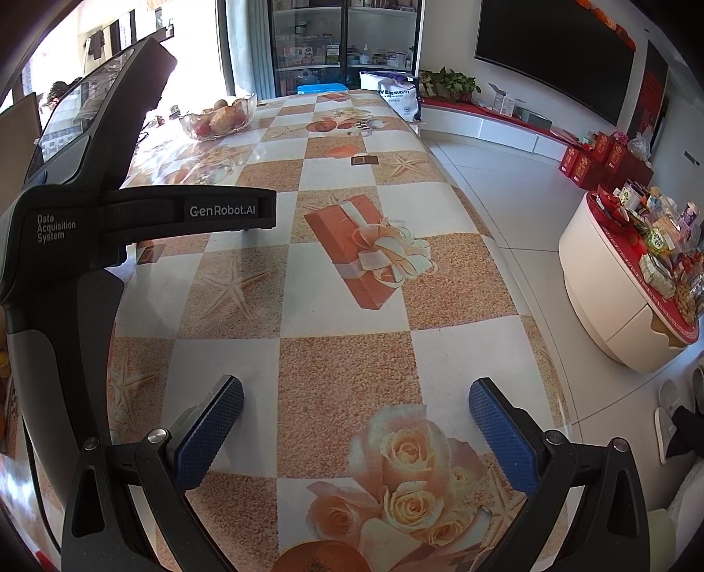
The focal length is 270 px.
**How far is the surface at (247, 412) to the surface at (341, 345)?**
0.053 m

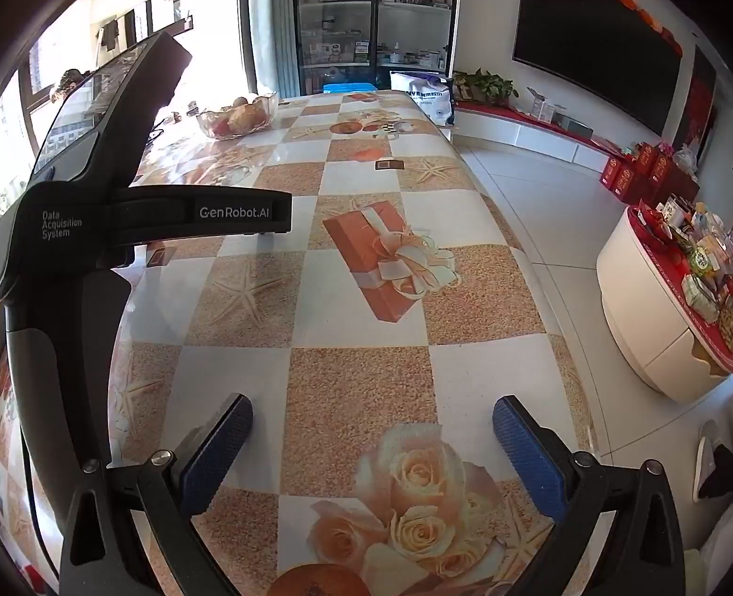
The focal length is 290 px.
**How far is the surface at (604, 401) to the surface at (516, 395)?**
0.838 m

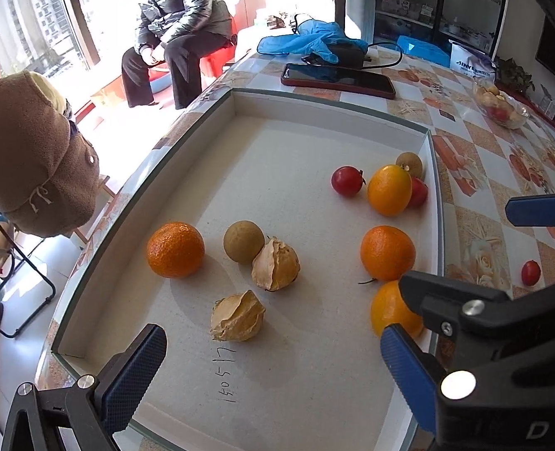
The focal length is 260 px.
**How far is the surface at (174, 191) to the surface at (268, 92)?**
0.139 m

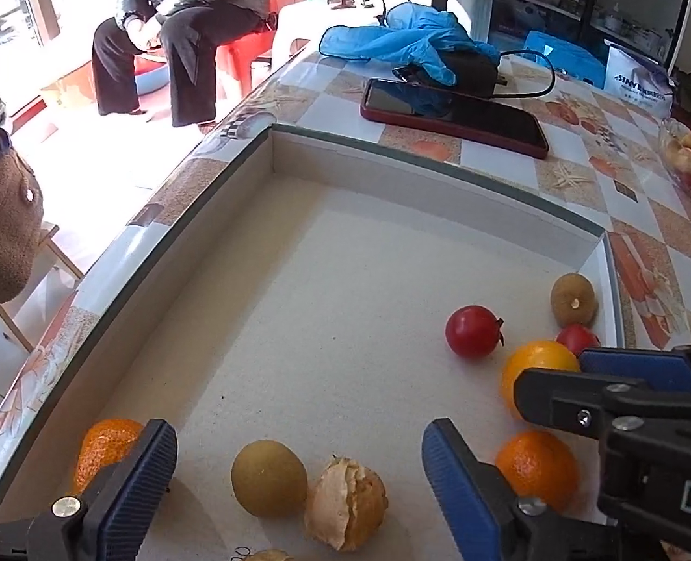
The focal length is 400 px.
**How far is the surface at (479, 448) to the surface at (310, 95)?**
0.303 m

